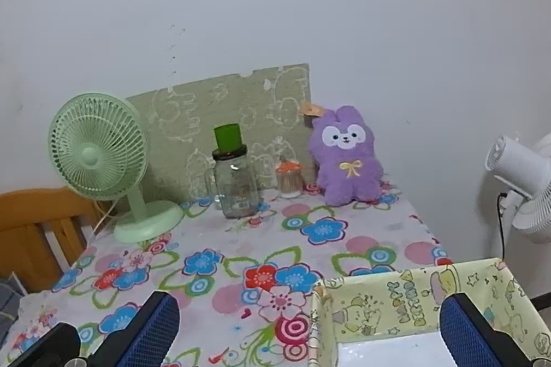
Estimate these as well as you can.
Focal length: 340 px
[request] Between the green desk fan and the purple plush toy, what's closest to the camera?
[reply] the green desk fan
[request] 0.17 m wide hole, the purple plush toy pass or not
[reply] yes
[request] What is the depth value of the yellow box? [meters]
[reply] 0.317 m
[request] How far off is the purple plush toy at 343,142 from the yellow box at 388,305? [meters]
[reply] 0.422 m
